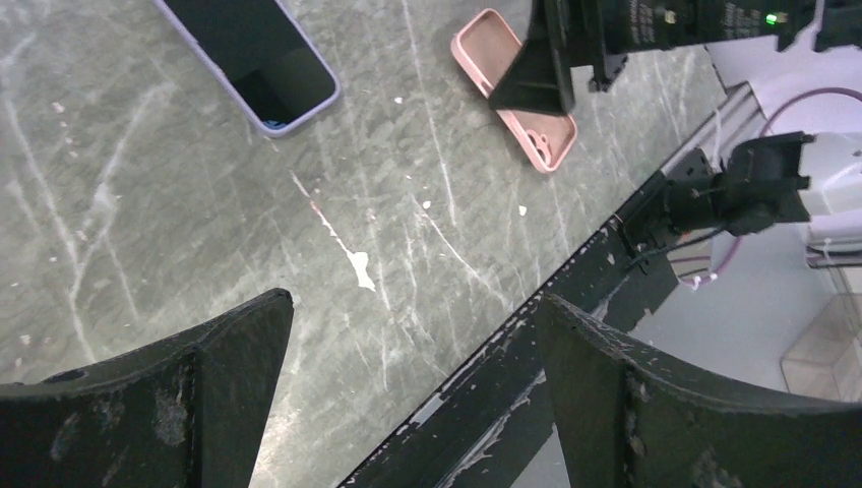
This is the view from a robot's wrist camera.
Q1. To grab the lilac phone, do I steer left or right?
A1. Left

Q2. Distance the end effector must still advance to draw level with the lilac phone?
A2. 23.8 cm

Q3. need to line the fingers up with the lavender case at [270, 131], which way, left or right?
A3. Left

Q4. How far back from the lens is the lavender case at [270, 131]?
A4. 32.4 cm

